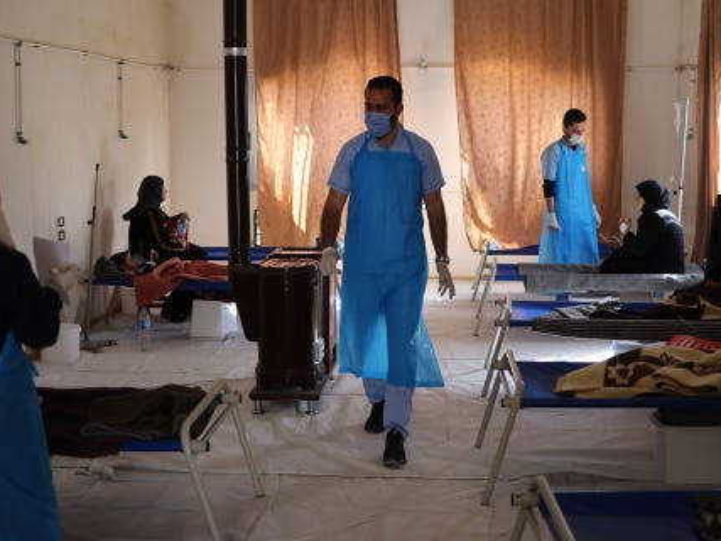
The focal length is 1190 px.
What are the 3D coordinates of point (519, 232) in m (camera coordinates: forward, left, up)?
(9.57, -1.29, 0.31)

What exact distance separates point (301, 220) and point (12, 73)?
348 centimetres

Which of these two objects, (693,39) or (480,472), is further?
(693,39)

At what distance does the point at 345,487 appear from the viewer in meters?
4.37

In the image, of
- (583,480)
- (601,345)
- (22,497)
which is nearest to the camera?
(22,497)

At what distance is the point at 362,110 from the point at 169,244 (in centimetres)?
243

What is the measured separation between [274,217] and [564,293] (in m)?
3.60

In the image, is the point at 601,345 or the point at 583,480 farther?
the point at 601,345

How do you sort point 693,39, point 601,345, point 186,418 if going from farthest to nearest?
point 693,39, point 601,345, point 186,418

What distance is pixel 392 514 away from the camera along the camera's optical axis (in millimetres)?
4071

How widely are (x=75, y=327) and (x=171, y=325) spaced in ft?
3.90

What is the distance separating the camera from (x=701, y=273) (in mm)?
6903

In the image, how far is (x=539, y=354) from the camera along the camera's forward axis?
6780 millimetres

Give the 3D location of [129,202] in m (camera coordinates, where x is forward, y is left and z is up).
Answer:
(8.46, 1.63, 0.48)

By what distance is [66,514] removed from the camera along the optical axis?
4.11 meters

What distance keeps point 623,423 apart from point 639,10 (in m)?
5.13

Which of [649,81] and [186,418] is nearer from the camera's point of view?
[186,418]

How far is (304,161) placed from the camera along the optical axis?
378 inches

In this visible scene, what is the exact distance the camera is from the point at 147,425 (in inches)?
151

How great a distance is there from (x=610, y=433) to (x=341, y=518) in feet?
4.92

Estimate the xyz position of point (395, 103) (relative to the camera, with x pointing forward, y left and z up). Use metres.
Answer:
(4.70, -0.14, 0.66)

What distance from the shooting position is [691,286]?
251 inches

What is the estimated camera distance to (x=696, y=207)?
25.9ft
